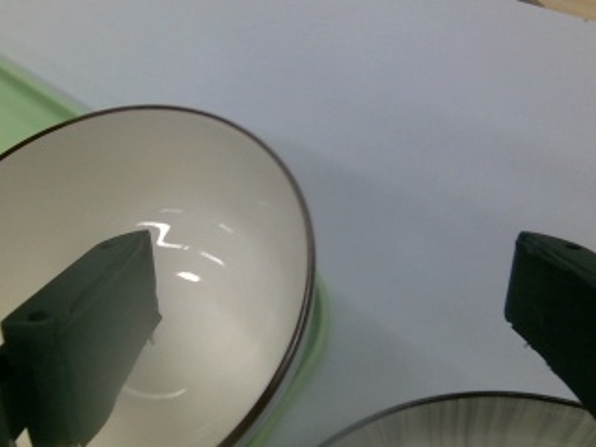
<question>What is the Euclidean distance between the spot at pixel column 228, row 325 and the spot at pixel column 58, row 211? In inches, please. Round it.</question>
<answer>Roughly 3 inches.</answer>
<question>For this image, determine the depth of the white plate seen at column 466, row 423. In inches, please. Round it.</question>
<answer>5 inches or so.</answer>
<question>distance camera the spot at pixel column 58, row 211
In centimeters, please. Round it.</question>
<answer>About 14 centimeters.</answer>
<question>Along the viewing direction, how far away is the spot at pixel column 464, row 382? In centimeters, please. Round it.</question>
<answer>Close to 14 centimeters.</answer>
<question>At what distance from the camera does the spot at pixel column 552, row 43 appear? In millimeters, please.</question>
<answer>It's roughly 226 millimeters from the lens.</answer>
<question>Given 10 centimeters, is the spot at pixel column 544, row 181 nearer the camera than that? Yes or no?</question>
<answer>no</answer>
